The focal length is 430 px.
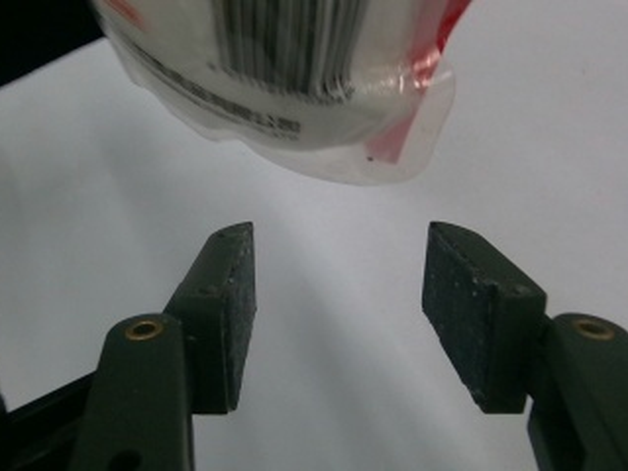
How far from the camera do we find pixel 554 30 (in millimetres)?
261

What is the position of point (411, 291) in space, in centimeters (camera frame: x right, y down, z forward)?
(4.3, 2.5, 18.8)

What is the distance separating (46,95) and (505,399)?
0.35 metres

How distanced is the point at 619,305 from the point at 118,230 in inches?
9.46

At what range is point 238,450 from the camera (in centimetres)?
16.6

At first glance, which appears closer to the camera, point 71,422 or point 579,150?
point 71,422

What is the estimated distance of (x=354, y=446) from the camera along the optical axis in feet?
0.52

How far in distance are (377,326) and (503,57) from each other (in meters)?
0.18

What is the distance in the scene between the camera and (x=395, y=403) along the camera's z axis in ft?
0.54

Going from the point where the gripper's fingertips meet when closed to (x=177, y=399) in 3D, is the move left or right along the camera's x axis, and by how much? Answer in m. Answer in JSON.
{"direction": "left", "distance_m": 0.024}

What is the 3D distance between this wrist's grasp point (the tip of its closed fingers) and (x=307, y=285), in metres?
0.09

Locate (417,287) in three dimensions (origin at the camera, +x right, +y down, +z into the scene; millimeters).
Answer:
(45, 23, 189)

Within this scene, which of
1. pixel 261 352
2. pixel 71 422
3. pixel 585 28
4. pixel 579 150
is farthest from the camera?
pixel 585 28

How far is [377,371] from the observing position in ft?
0.57

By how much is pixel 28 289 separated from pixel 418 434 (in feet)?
0.68

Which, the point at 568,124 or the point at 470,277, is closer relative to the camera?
the point at 470,277

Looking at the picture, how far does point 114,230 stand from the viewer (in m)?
0.23

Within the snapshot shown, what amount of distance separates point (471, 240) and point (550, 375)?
0.03m

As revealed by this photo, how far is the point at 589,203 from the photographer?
0.647 ft

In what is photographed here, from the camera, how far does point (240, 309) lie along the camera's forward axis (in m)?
0.08

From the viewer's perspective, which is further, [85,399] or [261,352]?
[261,352]

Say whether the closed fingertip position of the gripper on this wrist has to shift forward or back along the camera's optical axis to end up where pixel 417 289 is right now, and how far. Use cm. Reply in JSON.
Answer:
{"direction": "forward", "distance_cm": 7.6}

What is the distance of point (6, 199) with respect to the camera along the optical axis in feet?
0.86

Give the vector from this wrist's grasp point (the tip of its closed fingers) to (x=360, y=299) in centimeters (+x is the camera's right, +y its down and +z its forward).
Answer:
(1.3, 2.2, 7.7)

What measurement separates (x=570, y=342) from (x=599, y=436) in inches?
0.69

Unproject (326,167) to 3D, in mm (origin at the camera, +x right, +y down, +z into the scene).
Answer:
(7, -37, 231)

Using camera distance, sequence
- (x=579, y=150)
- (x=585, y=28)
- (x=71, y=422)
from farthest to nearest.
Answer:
(x=585, y=28) > (x=579, y=150) > (x=71, y=422)
